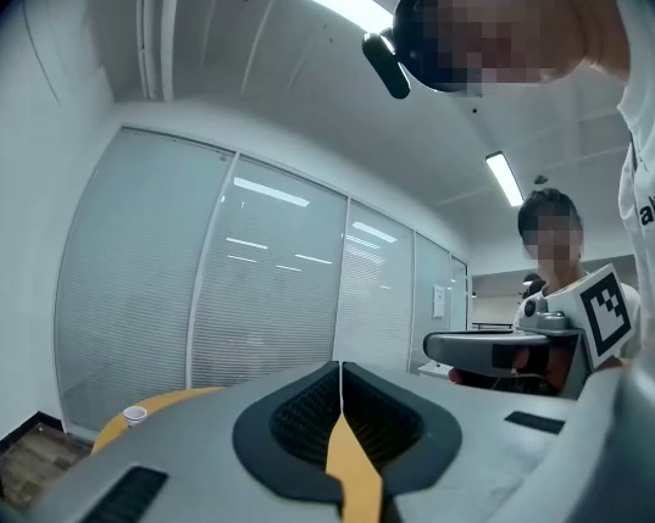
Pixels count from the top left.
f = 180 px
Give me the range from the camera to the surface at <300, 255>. Roughly 4.8 feet from the viewpoint.
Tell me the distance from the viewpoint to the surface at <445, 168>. It's about 7.5 feet away.
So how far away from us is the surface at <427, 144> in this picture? That's 6.6 feet.
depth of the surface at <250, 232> Around 4.2 feet.
